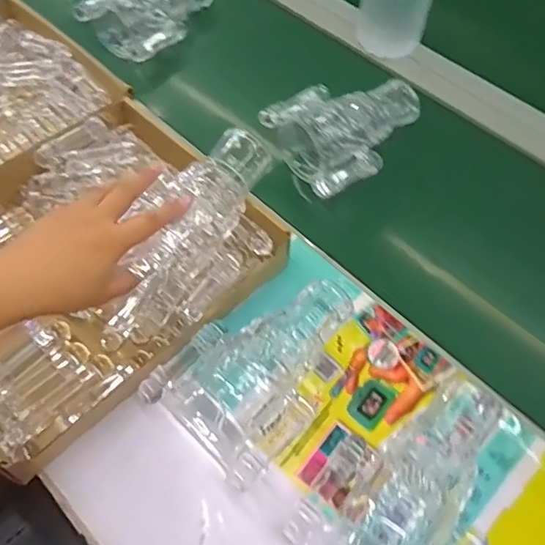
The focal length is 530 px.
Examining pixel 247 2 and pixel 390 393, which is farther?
pixel 247 2

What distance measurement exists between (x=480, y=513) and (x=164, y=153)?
1.623ft

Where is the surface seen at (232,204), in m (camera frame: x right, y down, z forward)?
(-0.038, -0.064, 0.501)

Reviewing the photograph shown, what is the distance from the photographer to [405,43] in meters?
0.76

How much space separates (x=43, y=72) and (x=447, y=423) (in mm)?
627

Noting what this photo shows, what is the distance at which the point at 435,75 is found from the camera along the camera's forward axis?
0.77 meters

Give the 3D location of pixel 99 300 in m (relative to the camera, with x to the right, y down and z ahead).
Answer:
(-0.144, 0.023, 0.440)

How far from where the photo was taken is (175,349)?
0.46 m

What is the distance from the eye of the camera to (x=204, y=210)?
0.48 metres

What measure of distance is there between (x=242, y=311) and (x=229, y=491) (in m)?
0.17

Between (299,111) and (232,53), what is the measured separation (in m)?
0.31

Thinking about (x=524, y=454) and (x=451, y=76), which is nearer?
(x=524, y=454)

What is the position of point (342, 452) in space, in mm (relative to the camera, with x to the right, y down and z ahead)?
(55, 142, 420)

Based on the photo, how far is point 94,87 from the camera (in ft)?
2.17

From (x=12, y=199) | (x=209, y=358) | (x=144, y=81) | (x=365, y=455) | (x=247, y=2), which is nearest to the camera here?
(x=365, y=455)

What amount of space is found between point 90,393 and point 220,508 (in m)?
0.15

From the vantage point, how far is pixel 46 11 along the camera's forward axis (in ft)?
3.04

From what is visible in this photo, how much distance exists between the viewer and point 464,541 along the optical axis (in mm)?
386

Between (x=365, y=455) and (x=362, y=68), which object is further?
(x=362, y=68)

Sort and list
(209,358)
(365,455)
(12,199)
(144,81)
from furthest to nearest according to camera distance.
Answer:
1. (144,81)
2. (12,199)
3. (209,358)
4. (365,455)

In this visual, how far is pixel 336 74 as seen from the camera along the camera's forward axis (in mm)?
867

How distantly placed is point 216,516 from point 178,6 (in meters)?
0.67

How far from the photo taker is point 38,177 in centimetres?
56.0
